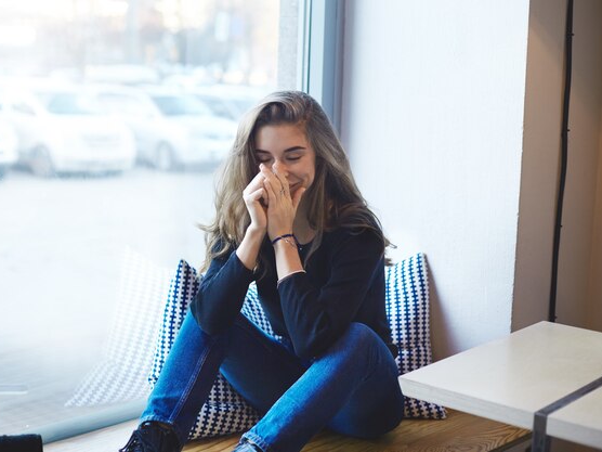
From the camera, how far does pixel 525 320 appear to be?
259 cm

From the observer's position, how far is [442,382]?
5.37ft

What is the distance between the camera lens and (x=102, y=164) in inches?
95.9

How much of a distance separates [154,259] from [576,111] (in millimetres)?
1298

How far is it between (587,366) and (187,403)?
0.86 metres

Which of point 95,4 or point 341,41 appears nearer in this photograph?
point 95,4

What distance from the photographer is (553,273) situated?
8.77ft

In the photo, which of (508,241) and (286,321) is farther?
(508,241)

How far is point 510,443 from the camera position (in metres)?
2.35

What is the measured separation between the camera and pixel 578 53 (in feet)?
8.63

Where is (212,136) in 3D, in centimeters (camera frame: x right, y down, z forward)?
(-26, -27, 271)

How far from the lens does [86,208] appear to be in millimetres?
2406

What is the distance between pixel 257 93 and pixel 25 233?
88 cm

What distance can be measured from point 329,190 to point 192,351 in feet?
1.71

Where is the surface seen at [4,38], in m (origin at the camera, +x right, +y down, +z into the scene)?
(-0.71, -0.45, 2.18)

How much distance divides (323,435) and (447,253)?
664 mm

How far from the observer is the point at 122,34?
2407 mm

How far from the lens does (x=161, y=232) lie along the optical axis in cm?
260

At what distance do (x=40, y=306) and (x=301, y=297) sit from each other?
2.45ft

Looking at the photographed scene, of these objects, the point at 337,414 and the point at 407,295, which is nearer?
the point at 337,414

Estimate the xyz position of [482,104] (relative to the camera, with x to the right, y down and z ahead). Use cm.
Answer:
(50, -34, 254)
